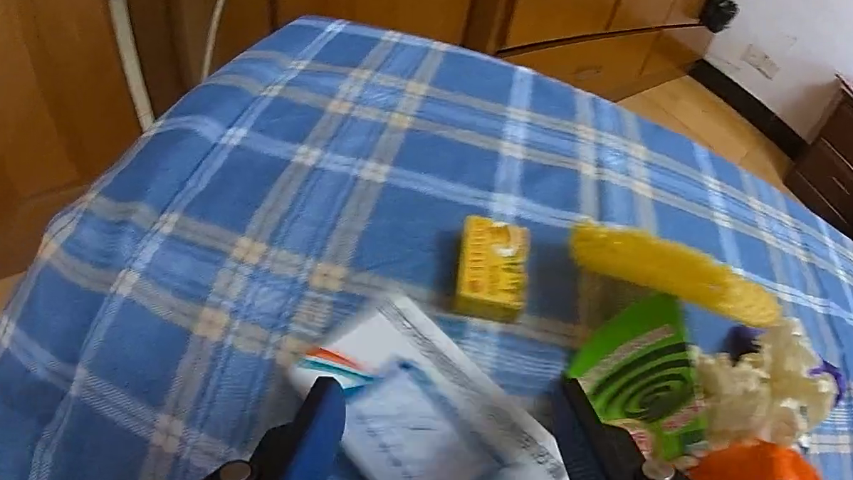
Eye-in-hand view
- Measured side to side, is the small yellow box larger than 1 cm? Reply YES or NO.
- YES
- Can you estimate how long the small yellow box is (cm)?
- 4.2 cm
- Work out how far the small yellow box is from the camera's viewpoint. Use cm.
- 17.8 cm
